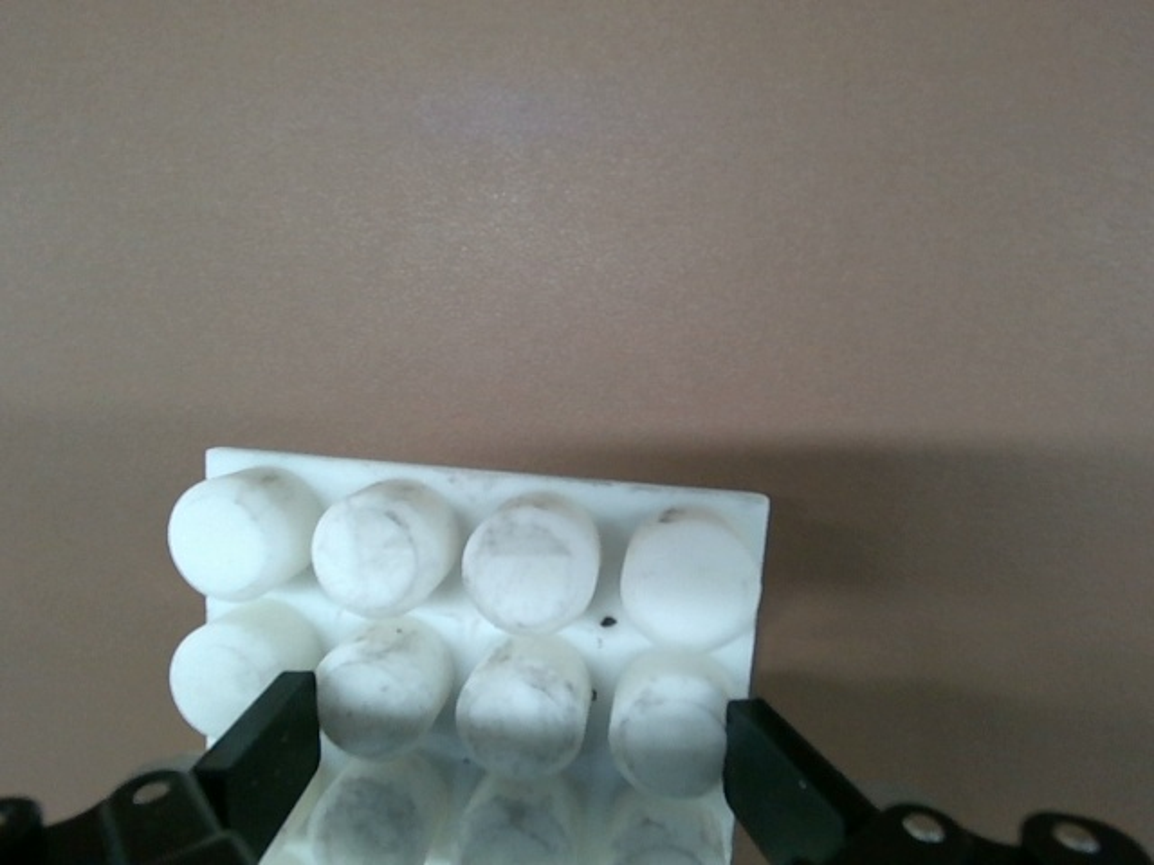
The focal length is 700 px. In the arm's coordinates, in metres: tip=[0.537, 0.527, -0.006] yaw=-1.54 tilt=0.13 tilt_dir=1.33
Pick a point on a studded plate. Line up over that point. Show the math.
Studded plate: pixel (487, 595)
Spot straight below the gripper: (535, 689)
Error right in the image ~ -0.002 m
Error up in the image ~ 0.033 m
Image right, in the arm's axes = (cos(yaw), sin(yaw)) = (cos(-1.54), sin(-1.54)) = (0.031, -1.000)
Image up, in the arm's axes = (-sin(yaw), cos(yaw)) = (1.000, 0.031)
Move = error right * image right + error up * image up = -0.002 * (0.031, -1.000) + 0.033 * (1.000, 0.031) = (0.033, 0.003) m
Target = tip + move = (0.537, 0.527) + (0.033, 0.003) = (0.570, 0.530) m
Distance to move = sqrt(0.033**2 + 0.003**2) = 0.033 m
Lined up to begin with (within 0.02 m)? 0.033 >= 0.02, so no
